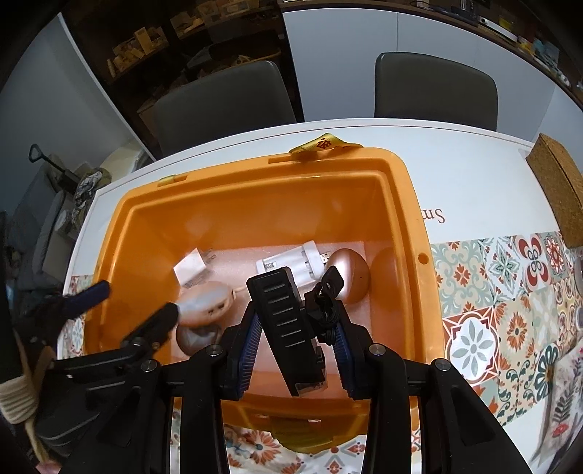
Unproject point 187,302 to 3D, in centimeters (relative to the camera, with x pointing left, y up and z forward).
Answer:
(11.7, -5.6, 22.3)

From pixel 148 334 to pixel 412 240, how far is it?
0.170m

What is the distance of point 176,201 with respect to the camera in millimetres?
201

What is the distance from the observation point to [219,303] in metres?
0.223

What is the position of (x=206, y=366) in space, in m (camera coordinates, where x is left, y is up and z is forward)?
(0.030, -0.040, 0.066)

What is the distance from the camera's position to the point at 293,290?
108 millimetres

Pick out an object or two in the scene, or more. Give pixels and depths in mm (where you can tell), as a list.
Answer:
- orange bin (401, 190): 142 mm
- round deer-antler night light (204, 303): 220 mm
- woven box (558, 190)
- patterned tile mat (510, 292)

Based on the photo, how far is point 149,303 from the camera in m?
0.230

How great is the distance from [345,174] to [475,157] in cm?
38.0

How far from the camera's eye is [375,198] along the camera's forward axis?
183 millimetres

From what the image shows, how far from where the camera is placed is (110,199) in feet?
1.506

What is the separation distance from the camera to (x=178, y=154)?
456 mm

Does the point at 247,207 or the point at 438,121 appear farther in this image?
the point at 438,121

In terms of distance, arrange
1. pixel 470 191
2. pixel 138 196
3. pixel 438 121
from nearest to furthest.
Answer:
pixel 138 196 → pixel 470 191 → pixel 438 121

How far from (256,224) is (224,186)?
0.063 meters

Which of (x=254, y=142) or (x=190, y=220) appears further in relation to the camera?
(x=254, y=142)

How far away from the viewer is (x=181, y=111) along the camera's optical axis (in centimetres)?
45.6

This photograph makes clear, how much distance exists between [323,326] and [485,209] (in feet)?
1.207
